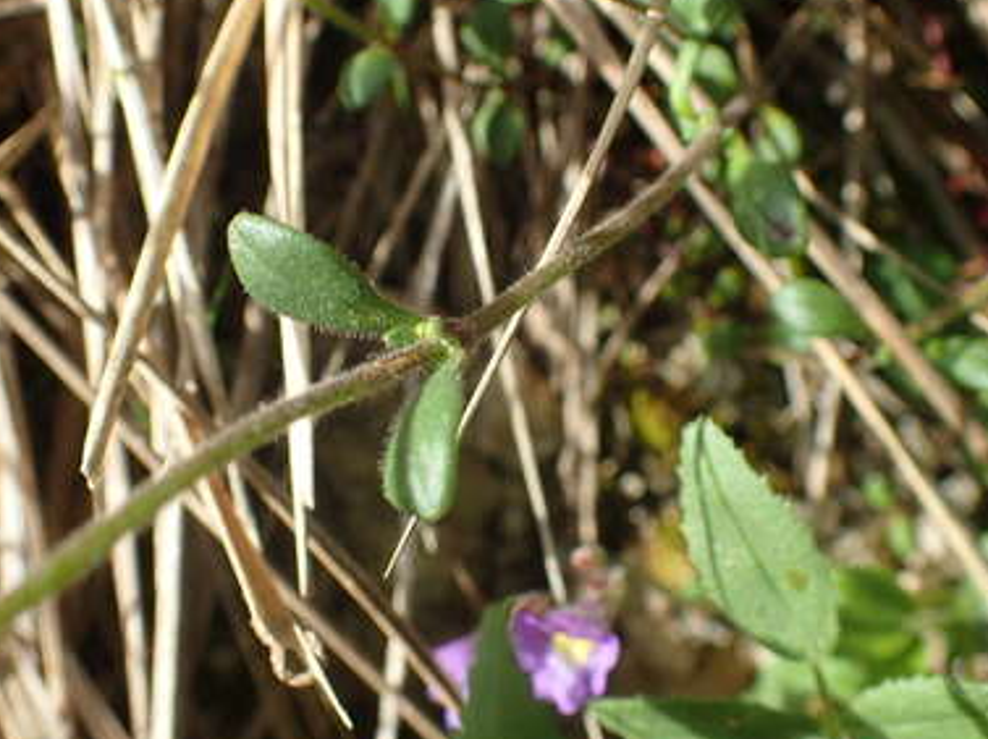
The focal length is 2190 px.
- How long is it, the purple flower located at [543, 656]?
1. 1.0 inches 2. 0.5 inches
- 2
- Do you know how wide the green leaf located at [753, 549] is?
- 0.3 inches
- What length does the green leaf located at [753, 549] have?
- 0.6 inches
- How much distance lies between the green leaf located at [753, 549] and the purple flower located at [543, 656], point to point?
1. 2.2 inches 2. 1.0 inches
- 2
